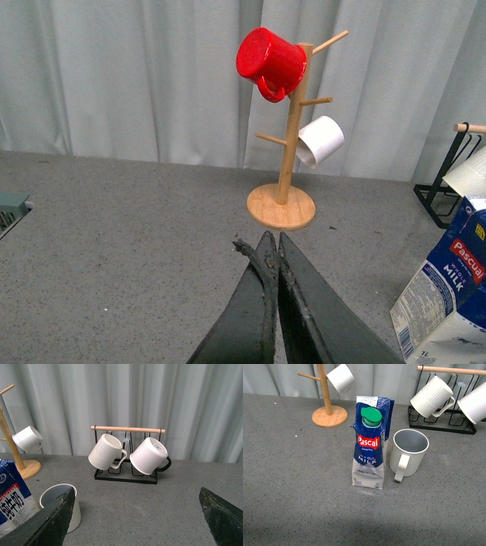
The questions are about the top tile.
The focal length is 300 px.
> More than 5 centimeters wide: is that true of the red mug at x=269, y=62? Reply YES or NO.
YES
> Which is more close to camera, the red mug at x=269, y=62 or the milk at x=448, y=297?
The milk
